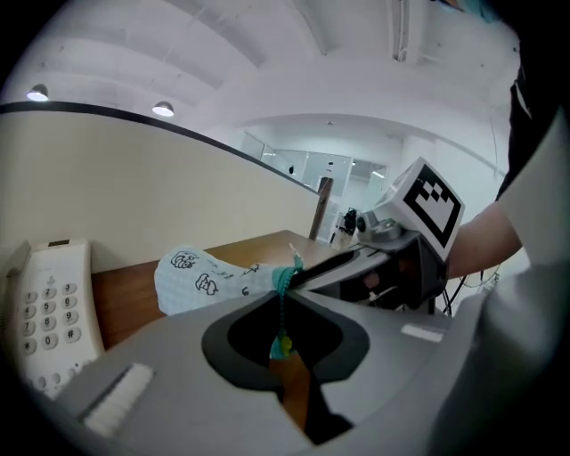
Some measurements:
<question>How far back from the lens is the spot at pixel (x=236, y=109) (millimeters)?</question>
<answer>2340 mm</answer>
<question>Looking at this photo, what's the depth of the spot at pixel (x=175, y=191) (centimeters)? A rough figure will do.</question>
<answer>22 cm</answer>
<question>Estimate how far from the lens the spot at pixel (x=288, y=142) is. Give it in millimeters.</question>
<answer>3806 mm</answer>
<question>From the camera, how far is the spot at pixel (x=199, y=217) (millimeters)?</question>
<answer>281 mm</answer>
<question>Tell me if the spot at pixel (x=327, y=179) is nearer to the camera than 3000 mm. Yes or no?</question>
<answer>yes</answer>
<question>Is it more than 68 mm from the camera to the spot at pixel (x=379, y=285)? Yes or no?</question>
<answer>yes</answer>
